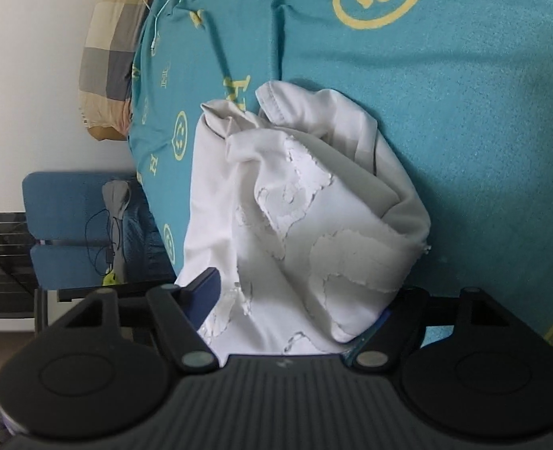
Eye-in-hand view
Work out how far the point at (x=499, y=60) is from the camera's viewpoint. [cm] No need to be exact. About 9 centimetres
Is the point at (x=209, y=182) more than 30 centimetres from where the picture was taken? No
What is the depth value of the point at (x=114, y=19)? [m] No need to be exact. About 0.71 metres
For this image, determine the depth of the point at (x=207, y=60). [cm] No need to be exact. About 34 centimetres
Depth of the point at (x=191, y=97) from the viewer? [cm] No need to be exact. About 39 centimetres
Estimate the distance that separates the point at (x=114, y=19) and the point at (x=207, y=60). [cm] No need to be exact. About 75 centimetres
